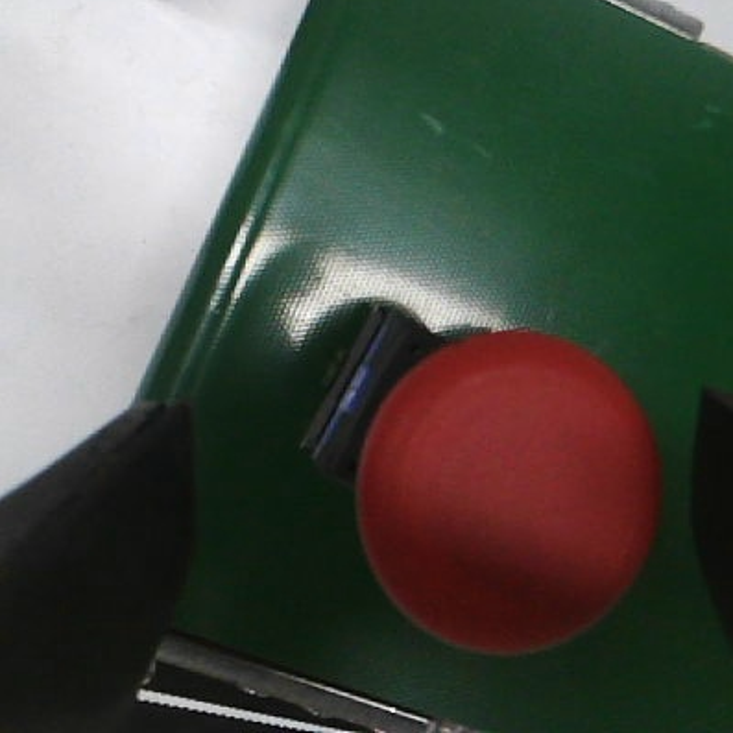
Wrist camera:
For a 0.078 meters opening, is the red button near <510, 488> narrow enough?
yes
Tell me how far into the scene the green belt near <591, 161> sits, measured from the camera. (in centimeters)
approximately 19.2 centimeters
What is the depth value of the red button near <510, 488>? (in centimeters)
approximately 11.7 centimeters
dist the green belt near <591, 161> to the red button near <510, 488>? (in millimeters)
approximately 92 millimeters
